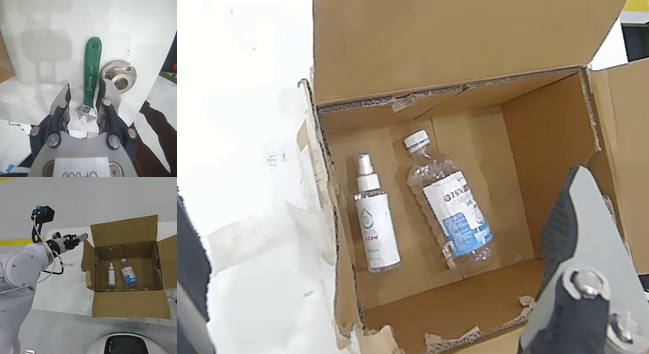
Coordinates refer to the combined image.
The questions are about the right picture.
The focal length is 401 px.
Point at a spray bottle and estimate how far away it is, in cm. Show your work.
Location: (374, 225)
Edge pixels: (362, 153), (385, 270)
Span in pixels = √((385 − 362)² + (270 − 153)²) = 119 px
True span ≈ 14.0 cm
Depth = focal length × true span ÷ span in pixels = 401 × 14.0 ÷ 119 = 47.2 cm
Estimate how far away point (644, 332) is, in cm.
8.1
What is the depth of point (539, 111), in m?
0.501
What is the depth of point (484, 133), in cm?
56.3
